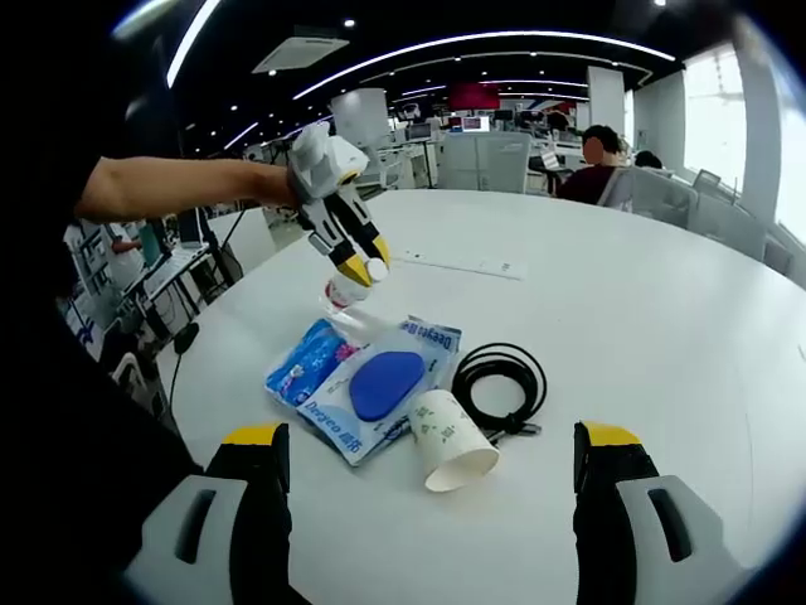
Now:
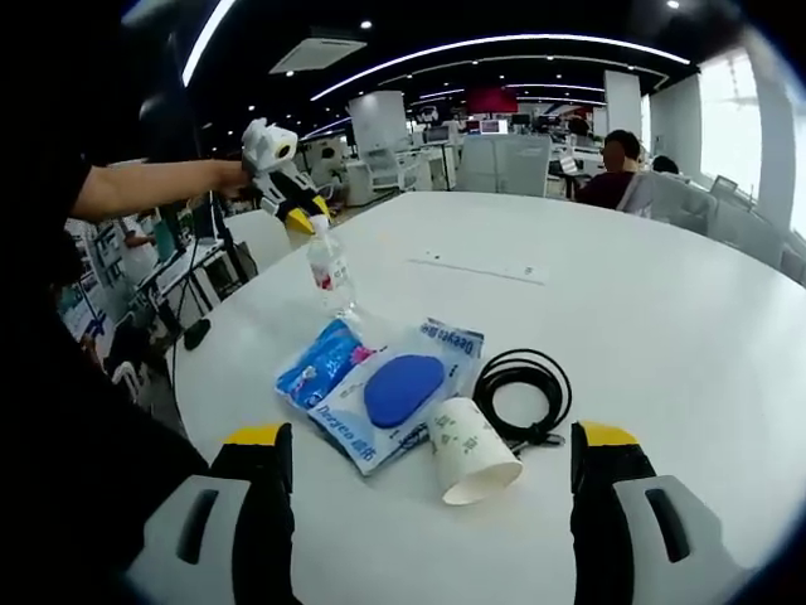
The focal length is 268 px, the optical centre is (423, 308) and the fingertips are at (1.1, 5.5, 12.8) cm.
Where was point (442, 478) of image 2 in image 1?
[424, 466]
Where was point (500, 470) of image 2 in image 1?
[477, 458]
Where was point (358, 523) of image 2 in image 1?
[348, 512]
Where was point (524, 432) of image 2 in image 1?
[501, 422]
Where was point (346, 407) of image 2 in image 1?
[333, 402]
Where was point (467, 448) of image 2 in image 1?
[445, 436]
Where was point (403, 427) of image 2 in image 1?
[387, 420]
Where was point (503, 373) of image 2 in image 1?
[480, 366]
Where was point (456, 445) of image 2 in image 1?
[435, 434]
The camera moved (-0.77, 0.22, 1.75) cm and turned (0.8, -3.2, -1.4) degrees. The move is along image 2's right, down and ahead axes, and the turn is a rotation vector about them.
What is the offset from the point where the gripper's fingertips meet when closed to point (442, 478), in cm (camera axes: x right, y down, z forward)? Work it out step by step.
Match in image 1: (424, 466)
Lens distortion: too large to triangulate
Estimated depth ~ 18.4 cm
Right of the camera ~ 1.5 cm
Down from the camera ~ 13.7 cm
From the fingertips = (right, down, depth) - fingertips = (1.5, 13.7, 18.4) - (1.1, 5.5, 12.8) = (0.4, 8.2, 5.6) cm
Is that point where the fingertips would close? no
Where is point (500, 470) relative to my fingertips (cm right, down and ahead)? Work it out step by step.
Match in image 1: (477, 458)
Lens distortion: too large to triangulate
Estimated depth ~ 18.3 cm
Right of the camera ~ 6.2 cm
Down from the camera ~ 13.3 cm
From the fingertips = (right, down, depth) - fingertips = (6.2, 13.3, 18.3) - (1.1, 5.5, 12.8) = (5.1, 7.8, 5.5) cm
Is that point where the fingertips would close? no
